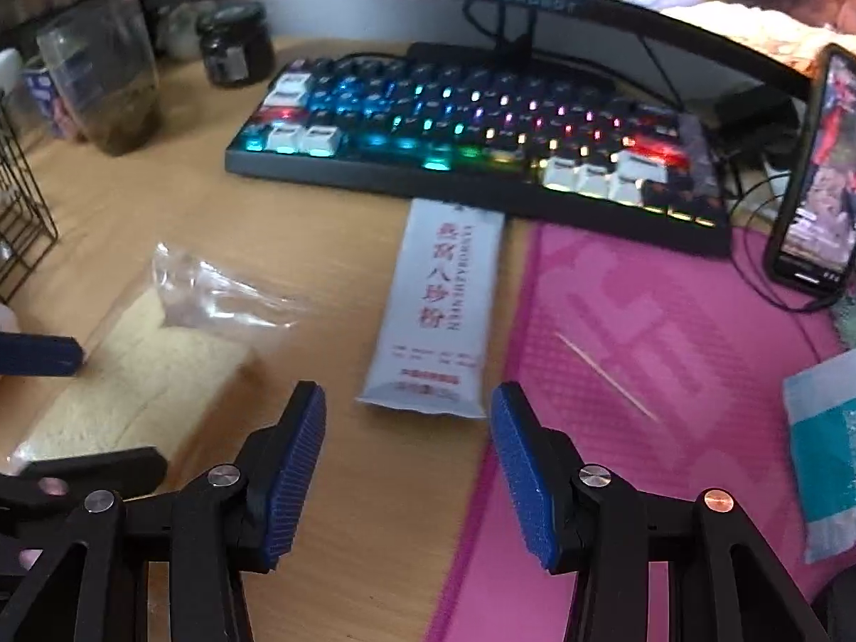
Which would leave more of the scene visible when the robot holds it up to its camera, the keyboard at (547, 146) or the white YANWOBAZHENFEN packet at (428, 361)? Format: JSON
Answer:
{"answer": "the white YANWOBAZHENFEN packet"}
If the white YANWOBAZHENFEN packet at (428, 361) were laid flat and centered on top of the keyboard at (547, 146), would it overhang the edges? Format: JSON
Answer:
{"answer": "no"}
